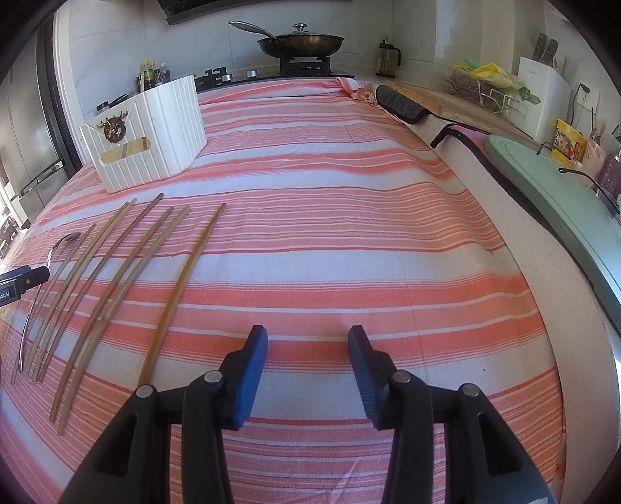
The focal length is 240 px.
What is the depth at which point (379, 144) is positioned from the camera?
0.27 m

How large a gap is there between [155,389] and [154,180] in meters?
0.29

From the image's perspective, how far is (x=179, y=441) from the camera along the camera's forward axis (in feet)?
0.28

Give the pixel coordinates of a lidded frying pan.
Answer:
(302, 42)

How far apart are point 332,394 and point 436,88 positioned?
874mm

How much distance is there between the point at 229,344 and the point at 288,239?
86 mm

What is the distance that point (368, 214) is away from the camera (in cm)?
18.7

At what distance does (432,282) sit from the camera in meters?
0.14

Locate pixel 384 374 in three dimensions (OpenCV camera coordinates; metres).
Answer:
(0.028, 0.039, 0.077)

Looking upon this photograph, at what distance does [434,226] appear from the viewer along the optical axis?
172 mm

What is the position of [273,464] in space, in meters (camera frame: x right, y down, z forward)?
(-0.015, 0.090, 0.081)

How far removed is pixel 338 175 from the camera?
0.23 m

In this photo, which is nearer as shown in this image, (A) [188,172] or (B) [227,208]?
(B) [227,208]

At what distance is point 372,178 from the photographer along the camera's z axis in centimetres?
22.3

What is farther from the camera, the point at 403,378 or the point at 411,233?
the point at 411,233

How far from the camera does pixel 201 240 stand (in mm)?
175

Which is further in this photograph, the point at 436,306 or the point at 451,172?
the point at 451,172

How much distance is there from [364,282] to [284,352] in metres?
0.07
